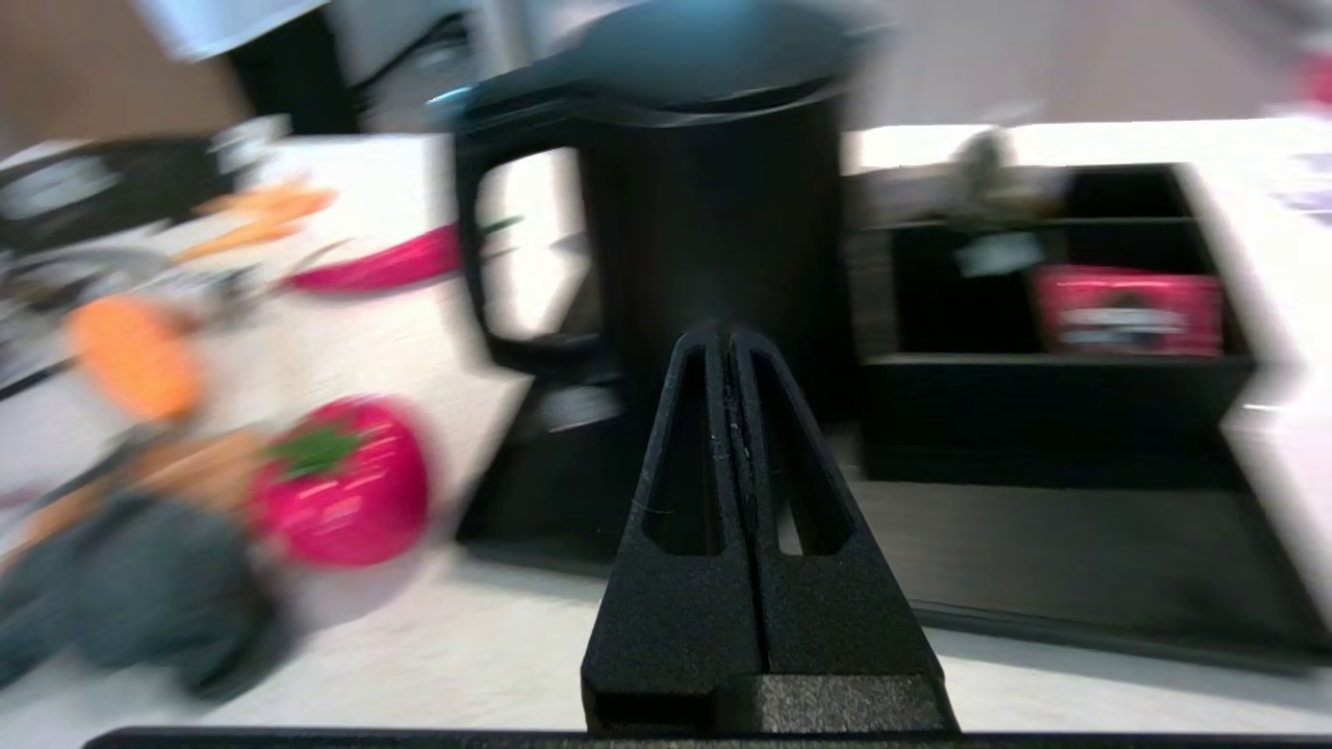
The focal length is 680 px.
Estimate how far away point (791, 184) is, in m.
0.247
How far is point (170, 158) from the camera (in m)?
0.688
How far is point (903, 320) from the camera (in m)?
0.368
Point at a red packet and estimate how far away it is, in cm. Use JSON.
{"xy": [1121, 310], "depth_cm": 32.8}
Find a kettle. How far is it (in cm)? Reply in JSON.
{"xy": [691, 97], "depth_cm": 22.7}
